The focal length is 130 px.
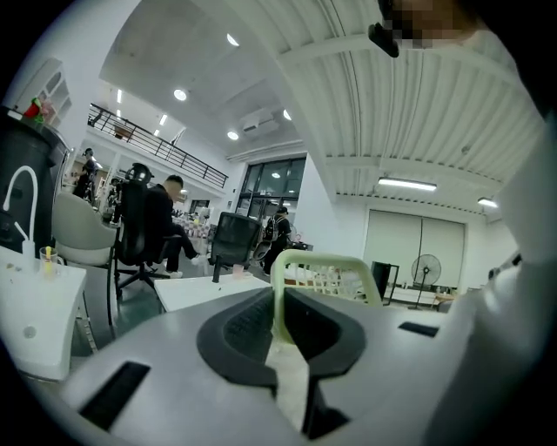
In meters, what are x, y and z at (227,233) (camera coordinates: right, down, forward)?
(-0.557, 0.114, 1.411)

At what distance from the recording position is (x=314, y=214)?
4.315m

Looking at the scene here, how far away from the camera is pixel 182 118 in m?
4.213

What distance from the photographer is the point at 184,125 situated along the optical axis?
4.508 m

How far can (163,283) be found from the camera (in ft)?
1.660

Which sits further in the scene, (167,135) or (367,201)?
(167,135)

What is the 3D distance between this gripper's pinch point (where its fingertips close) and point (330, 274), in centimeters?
5.8

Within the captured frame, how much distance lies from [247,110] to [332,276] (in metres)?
6.344

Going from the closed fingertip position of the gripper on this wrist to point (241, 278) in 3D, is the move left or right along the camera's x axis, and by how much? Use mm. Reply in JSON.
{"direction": "left", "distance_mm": 281}

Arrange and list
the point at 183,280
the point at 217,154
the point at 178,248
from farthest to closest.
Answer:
the point at 217,154 → the point at 178,248 → the point at 183,280

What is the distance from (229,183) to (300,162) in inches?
154.60

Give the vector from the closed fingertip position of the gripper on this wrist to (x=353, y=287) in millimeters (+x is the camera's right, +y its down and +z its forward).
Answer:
(82, 23, 24)

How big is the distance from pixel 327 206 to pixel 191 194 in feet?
21.089

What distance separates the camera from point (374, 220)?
343.2cm

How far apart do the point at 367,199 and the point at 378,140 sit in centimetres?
239.9

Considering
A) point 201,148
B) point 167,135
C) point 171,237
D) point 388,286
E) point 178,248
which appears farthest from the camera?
point 201,148

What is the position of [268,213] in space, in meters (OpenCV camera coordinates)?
(-0.399, -0.429, 5.708)

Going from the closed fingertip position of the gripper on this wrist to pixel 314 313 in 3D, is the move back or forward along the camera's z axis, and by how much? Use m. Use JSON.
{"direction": "back", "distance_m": 0.040}

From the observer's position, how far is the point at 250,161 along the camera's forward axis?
253.21 inches

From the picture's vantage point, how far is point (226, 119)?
4.817 m

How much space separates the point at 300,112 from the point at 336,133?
800mm

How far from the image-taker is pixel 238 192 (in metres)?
6.500

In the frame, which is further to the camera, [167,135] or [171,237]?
[167,135]

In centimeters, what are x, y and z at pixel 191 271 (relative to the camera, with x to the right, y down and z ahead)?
(-135.4, 75.5, 180.2)

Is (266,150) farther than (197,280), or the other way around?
(266,150)

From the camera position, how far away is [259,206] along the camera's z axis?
599.5 centimetres

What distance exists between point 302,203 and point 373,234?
8.302 ft
